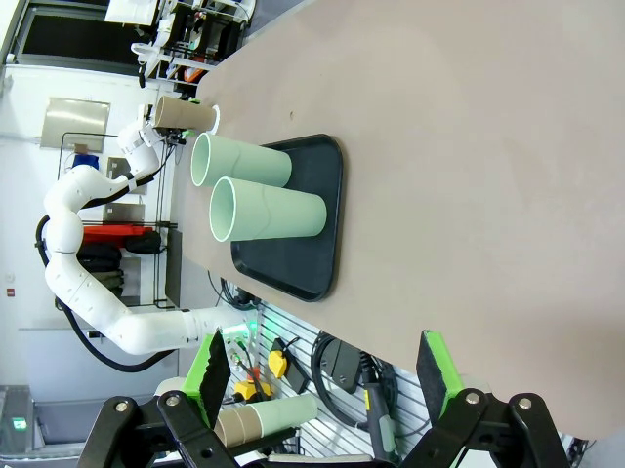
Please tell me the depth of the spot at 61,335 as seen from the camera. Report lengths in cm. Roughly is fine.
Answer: I'd estimate 337 centimetres.
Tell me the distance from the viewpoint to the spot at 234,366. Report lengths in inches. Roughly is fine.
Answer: The camera is 39 inches from the spot at 234,366.
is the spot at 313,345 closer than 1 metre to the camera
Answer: Yes
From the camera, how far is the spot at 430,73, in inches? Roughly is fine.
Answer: Estimated at 15 inches.
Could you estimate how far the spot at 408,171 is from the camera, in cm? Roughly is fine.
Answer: It's roughly 42 centimetres from the lens.
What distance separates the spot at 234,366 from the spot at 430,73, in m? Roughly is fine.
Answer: Best guess: 0.91 metres.
